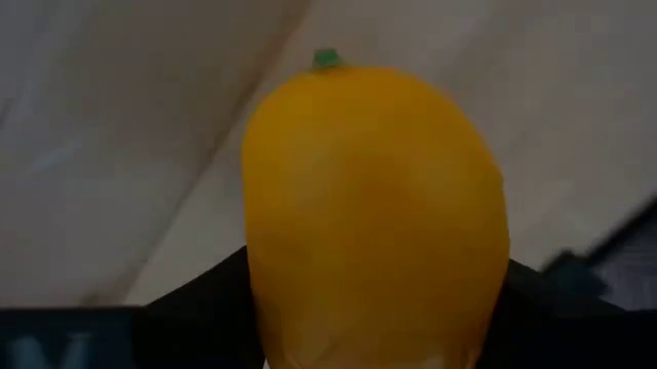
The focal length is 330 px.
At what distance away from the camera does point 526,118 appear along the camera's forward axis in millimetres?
137

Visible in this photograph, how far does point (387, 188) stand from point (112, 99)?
0.085 metres

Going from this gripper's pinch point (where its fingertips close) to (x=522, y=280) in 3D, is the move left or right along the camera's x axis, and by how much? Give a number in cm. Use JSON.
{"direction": "right", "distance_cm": 3.0}

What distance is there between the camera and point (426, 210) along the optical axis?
0.066 m

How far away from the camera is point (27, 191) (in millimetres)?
104

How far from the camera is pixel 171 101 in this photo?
0.330 feet

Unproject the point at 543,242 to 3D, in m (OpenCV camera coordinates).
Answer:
(0.119, 0.031, 0.185)

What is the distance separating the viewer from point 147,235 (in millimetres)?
122

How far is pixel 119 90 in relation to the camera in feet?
0.313

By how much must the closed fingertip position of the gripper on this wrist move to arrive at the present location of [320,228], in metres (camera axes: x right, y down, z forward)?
(-0.012, -0.011, -0.043)

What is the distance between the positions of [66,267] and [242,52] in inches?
4.01

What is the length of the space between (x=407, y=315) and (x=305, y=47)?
0.081 metres

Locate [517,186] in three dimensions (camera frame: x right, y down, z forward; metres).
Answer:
(0.089, -0.001, 0.157)

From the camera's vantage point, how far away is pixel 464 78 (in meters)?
0.120

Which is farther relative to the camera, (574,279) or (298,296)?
(574,279)

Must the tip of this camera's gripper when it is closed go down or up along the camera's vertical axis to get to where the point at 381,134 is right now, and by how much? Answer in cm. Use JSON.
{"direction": "up", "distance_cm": 3.0}

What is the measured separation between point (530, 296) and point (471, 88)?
8.5 centimetres

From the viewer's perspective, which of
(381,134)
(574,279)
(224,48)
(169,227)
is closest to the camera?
(381,134)

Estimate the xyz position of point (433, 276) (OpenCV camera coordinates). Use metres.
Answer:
(0.021, 0.018, 0.067)

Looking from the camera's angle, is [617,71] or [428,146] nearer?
[428,146]

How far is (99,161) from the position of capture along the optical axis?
10.4cm

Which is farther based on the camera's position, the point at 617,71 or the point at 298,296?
the point at 617,71

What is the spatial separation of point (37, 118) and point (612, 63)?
0.669ft

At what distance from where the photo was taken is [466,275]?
0.227ft

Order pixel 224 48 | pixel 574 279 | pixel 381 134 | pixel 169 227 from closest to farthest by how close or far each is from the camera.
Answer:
pixel 381 134
pixel 224 48
pixel 169 227
pixel 574 279

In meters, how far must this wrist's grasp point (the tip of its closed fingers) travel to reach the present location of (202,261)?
0.068

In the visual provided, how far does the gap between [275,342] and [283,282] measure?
0.048 feet
